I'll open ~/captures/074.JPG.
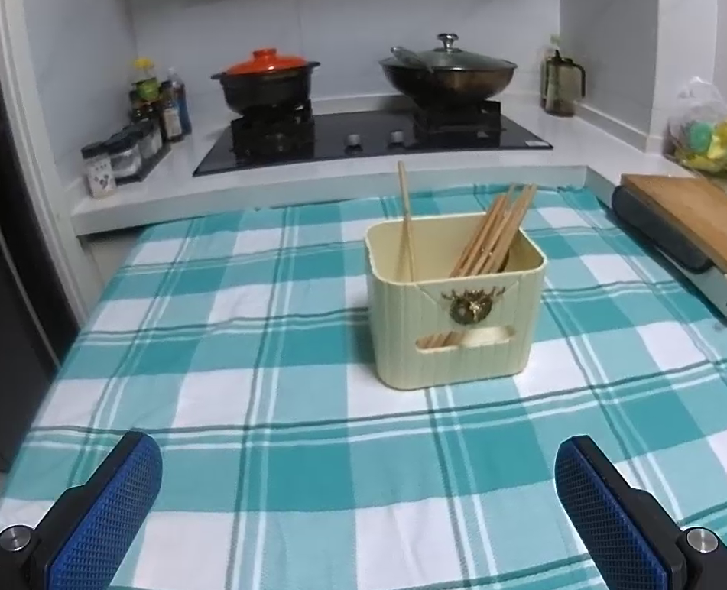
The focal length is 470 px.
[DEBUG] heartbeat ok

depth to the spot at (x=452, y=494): 35.5cm
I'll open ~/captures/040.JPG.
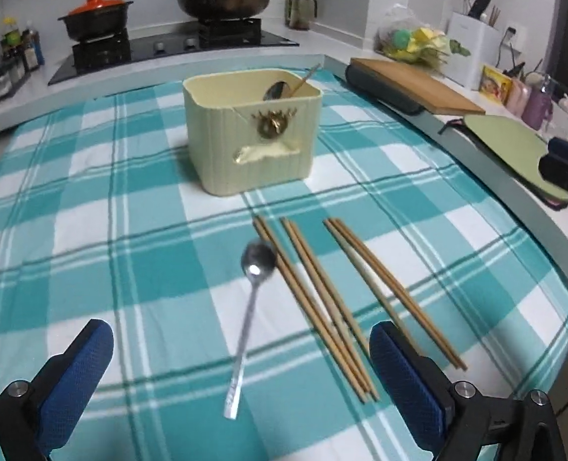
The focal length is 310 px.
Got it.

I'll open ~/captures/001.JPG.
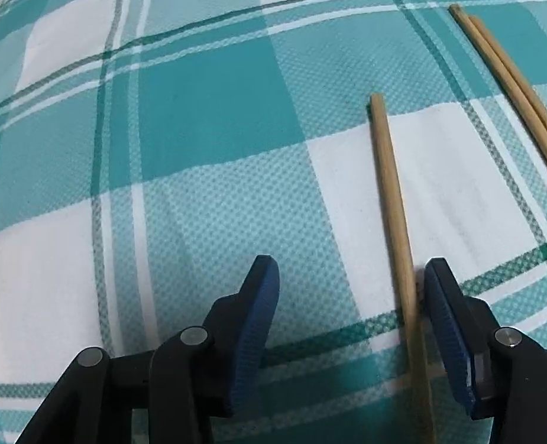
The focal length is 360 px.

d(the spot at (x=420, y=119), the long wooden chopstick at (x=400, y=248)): 6.0cm
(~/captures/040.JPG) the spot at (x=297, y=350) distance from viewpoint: 25.8cm
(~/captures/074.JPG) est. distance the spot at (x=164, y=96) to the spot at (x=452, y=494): 119.7cm
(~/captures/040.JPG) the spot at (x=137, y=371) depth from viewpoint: 22.2cm
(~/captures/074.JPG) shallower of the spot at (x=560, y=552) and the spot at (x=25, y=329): the spot at (x=560, y=552)
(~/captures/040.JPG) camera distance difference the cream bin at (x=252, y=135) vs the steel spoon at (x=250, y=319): 7.1cm
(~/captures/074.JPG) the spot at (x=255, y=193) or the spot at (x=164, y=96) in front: the spot at (x=255, y=193)
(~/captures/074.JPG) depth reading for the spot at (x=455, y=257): 52.1cm
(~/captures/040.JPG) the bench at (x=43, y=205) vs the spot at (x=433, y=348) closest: the spot at (x=433, y=348)
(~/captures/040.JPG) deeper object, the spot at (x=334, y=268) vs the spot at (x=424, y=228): the spot at (x=424, y=228)
